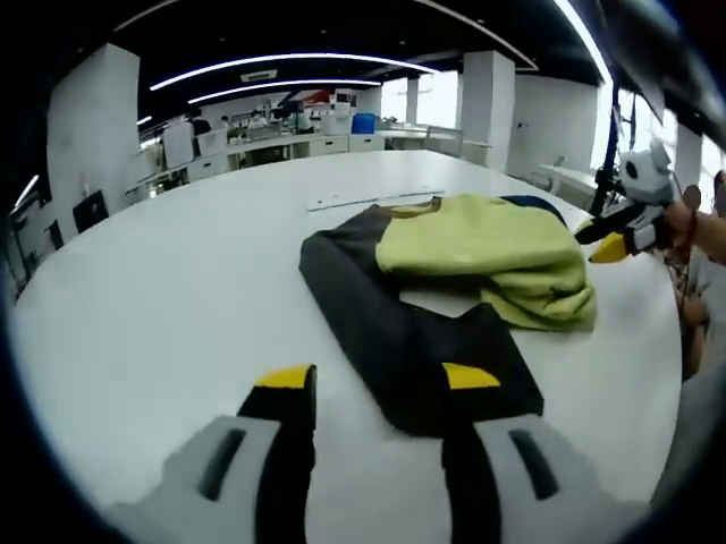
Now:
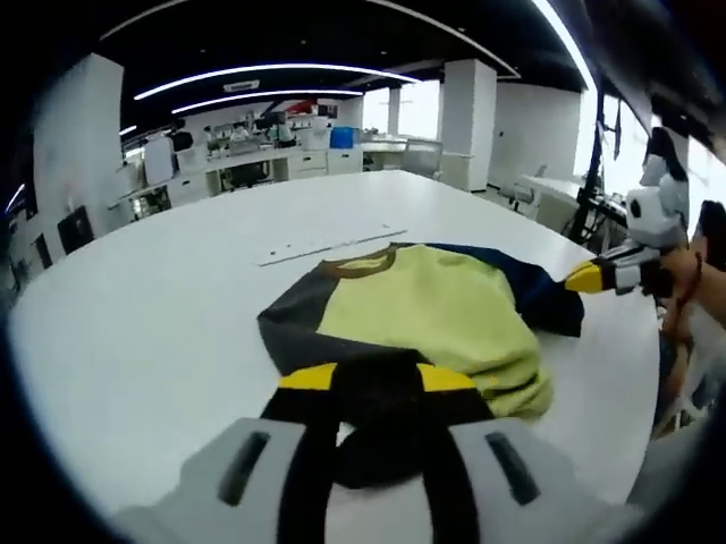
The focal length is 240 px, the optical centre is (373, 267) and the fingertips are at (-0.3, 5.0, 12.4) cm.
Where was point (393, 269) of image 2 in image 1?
[439, 211]
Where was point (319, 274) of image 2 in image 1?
[371, 214]
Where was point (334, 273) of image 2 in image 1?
[385, 214]
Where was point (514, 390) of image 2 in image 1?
[566, 295]
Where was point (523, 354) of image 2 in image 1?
[572, 257]
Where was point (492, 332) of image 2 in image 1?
[544, 240]
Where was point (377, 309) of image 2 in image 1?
[431, 239]
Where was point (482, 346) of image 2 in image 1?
[538, 250]
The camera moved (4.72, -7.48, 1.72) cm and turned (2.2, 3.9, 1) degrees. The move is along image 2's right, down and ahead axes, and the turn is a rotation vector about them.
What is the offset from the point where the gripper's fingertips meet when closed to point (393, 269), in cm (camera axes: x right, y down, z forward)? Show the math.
Match in image 1: (439, 211)
Lens distortion: small
With the camera's turn undone = (439, 211) rotated by (-2.2, -3.9, -1) degrees = (420, 220)
Disparity in y = 220 - 269 = -49 px
Pixels from centre = 220 - 267 = -47 px
Depth = (focal length · move down - pixels from centre · move ahead) / disparity = (240 · (-7.48) - (-47) · 1.72) / (-49) = (-1795.2 - (-80.84)) / (-49) = -1714.36 / (-49) = 35.0 cm
Right of the camera = (x - centre x) · depth / focal length = (393 - 373) · 35.0 / 240 = 2.9 cm
Down from the camera = (y - centre y) · depth / focal length = (269 - 267) · 35.0 / 240 = 0.3 cm
From the fingertips = (right, down, depth) - fingertips = (2.9, 0.3, 35.0) - (-0.3, 5.0, 12.4) = (3.2, -4.7, 22.6) cm
Would the fingertips close on that exact spot? no
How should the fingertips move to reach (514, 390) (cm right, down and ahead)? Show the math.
Match in image 1: (566, 295)
Lens distortion: too large to triangulate
Estimated depth ≈ 15.8 cm
Right of the camera ≈ 12.0 cm
Down from the camera ≈ 10.5 cm
From the fingertips = (right, down, depth) - fingertips = (12.0, 10.5, 15.8) - (-0.3, 5.0, 12.4) = (12.3, 5.5, 3.4) cm
Would the fingertips close on that exact spot? no
